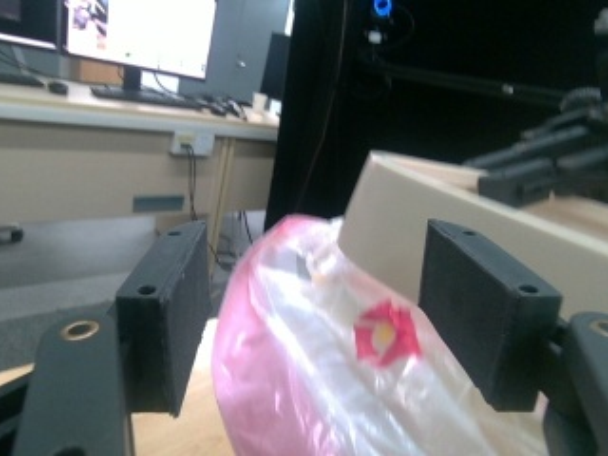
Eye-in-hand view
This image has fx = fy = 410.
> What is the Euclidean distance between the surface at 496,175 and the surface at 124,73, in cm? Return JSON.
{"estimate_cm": 175.5}
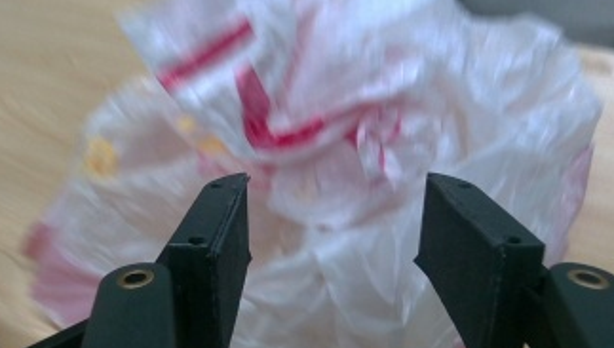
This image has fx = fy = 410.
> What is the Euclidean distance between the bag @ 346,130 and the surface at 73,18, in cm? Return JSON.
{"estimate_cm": 35.7}
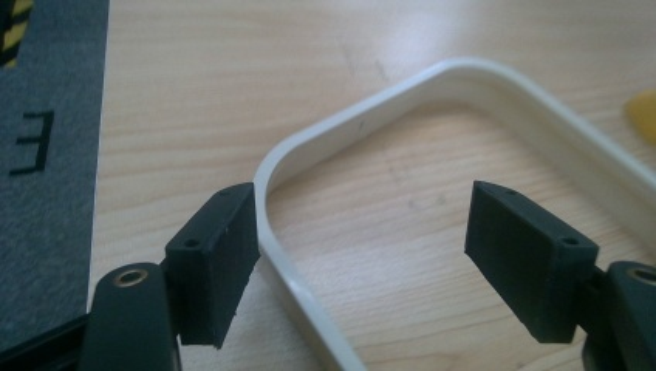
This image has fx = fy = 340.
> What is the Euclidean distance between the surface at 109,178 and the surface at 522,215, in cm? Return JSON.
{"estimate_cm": 17.2}
